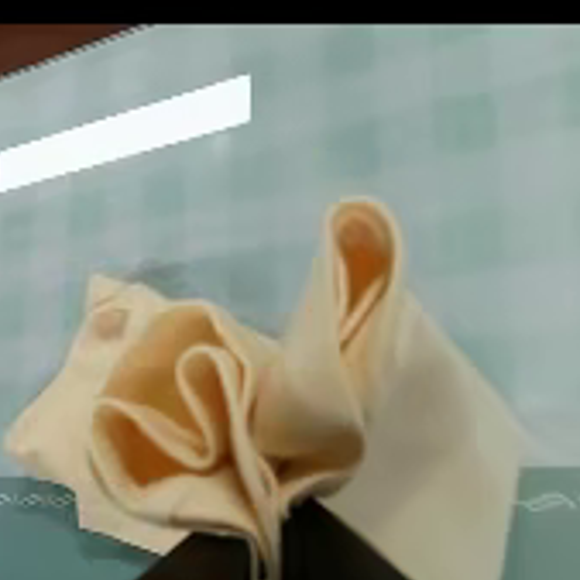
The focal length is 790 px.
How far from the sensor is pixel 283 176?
1.866 feet

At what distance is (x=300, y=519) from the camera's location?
0.549 ft

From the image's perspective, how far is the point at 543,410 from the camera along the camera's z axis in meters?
0.436

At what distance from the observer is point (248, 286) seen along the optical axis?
0.554m

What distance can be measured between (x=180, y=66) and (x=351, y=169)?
19.5 cm

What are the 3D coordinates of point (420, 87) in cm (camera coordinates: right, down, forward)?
(8.6, -13.4, 53.8)

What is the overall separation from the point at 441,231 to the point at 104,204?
287mm

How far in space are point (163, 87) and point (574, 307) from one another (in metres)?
0.375

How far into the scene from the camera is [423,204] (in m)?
0.511

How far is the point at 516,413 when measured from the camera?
44.3cm

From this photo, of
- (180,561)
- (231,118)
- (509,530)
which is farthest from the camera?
(231,118)

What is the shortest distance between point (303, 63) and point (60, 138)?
9.27 inches

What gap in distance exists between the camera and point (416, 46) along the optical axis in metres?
0.549

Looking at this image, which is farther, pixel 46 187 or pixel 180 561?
pixel 46 187

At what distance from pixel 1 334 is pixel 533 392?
0.437 meters

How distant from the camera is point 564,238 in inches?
18.22

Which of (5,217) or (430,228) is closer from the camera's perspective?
(430,228)

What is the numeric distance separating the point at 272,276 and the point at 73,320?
17.9cm

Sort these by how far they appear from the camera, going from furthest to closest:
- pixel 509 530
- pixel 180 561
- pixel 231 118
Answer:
pixel 231 118 → pixel 509 530 → pixel 180 561

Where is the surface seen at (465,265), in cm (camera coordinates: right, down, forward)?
(10.6, -1.4, 48.5)

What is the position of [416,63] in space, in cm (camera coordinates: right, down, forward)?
(8.5, -15.1, 54.5)

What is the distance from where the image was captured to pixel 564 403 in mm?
433

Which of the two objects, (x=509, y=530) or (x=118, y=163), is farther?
(x=118, y=163)
